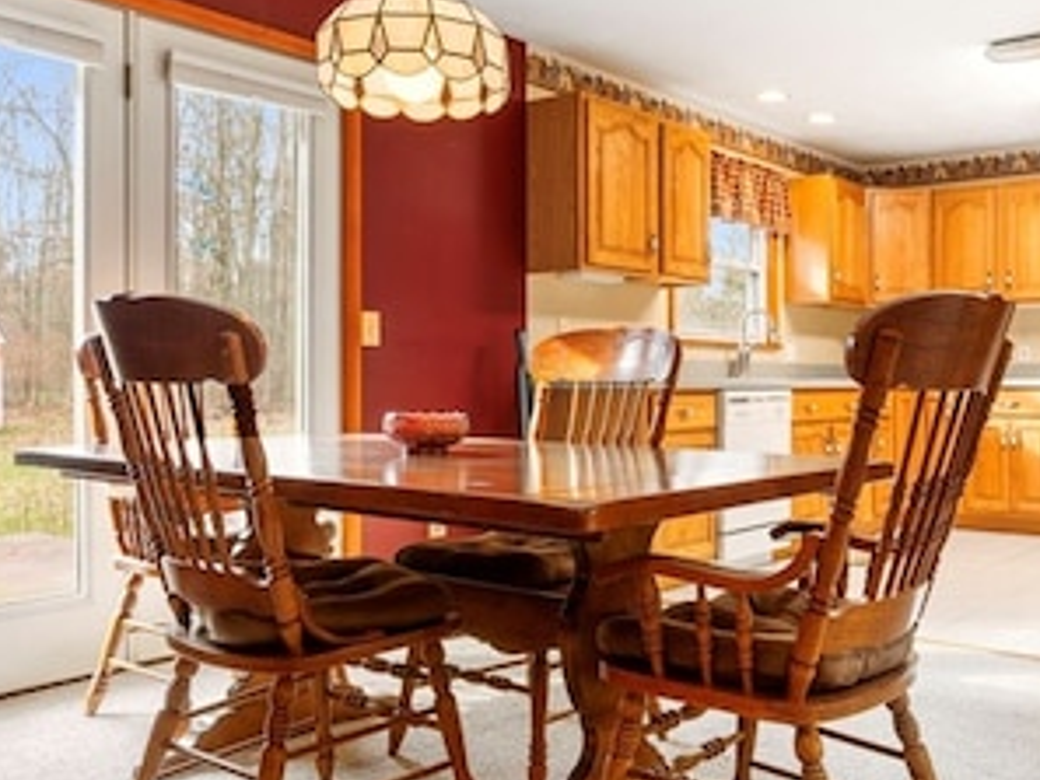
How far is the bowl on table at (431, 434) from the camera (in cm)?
249.8
